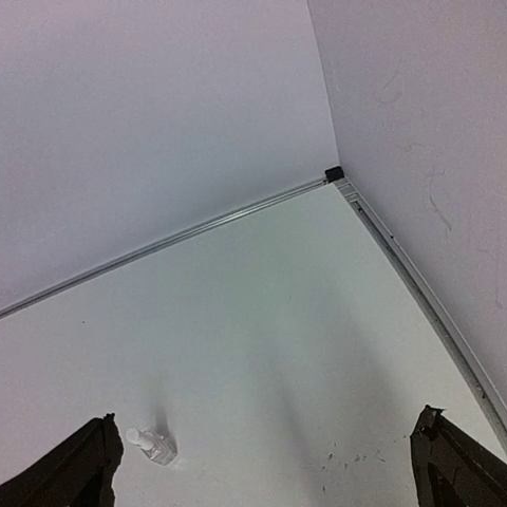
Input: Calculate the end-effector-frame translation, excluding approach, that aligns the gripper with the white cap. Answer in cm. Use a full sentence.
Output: To aim the arm at the white cap, jog it 13.7 centimetres to the left and 22.3 centimetres down.
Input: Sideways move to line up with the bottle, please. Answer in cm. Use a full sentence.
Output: To line the gripper up with the bottle, it needs to move 11.8 centimetres to the left.
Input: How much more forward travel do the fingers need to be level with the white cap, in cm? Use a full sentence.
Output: Along the gripper's pointing direction, the white cap lies ahead of the fingertips by 14.4 centimetres.
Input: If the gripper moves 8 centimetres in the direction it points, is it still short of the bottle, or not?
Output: yes
